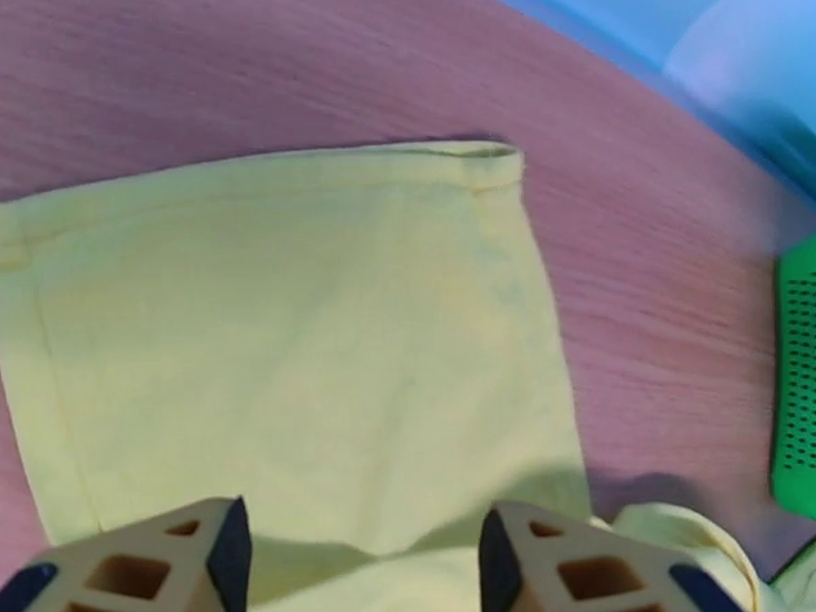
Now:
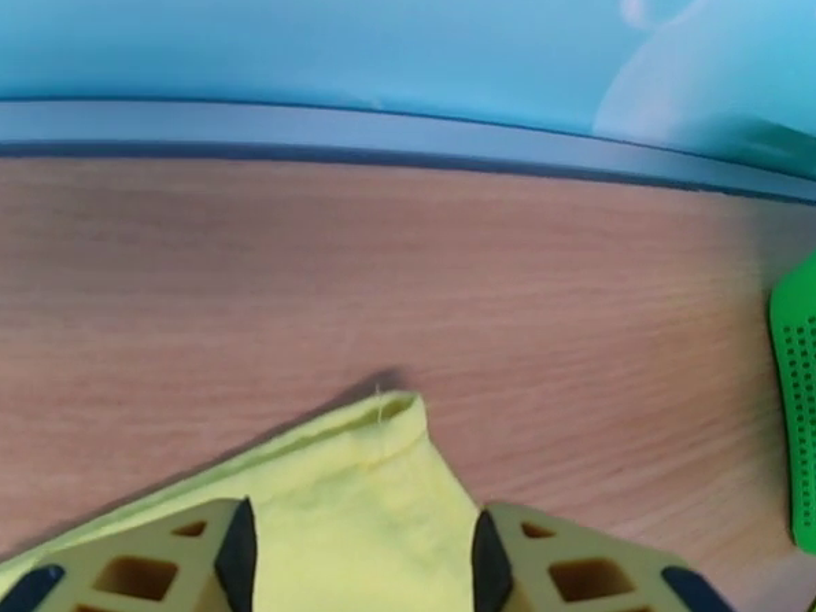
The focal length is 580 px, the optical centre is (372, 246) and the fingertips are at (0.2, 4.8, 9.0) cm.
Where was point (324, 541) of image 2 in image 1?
[429, 235]
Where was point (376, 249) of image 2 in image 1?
[505, 56]
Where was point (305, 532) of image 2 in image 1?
[415, 221]
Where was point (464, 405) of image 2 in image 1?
[549, 192]
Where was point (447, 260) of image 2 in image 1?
[552, 87]
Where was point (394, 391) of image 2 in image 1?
[502, 143]
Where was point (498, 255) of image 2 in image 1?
[587, 103]
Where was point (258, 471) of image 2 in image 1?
[389, 158]
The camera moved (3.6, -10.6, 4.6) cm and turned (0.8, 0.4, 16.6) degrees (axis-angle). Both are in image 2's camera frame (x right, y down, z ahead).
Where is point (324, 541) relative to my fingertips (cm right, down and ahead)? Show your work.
In image 1: (429, 235)
Lens distortion: too large to triangulate
Depth by eye ~ 18.1 cm
Right of the camera ~ -1.7 cm
Down from the camera ~ 10.2 cm
Offset = (right, down, depth) - fingertips = (-1.7, 10.2, 18.1) - (0.2, 4.8, 9.0) = (-1.9, 5.4, 9.1) cm
Between the fingers? no
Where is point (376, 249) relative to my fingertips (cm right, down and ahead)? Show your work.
In image 1: (505, 56)
Lens distortion: too large to triangulate
Depth by eye ~ 22.7 cm
Right of the camera = (x - centre x) * depth / focal length = (376 - 372) * 22.7 / 580 = 0.2 cm
Down from the camera = (y - centre y) * depth / focal length = (249 - 246) * 22.7 / 580 = 0.1 cm
Offset = (right, down, depth) - fingertips = (0.2, 0.1, 22.7) - (0.2, 4.8, 9.0) = (0.0, -4.7, 13.7) cm
Between the fingers? no
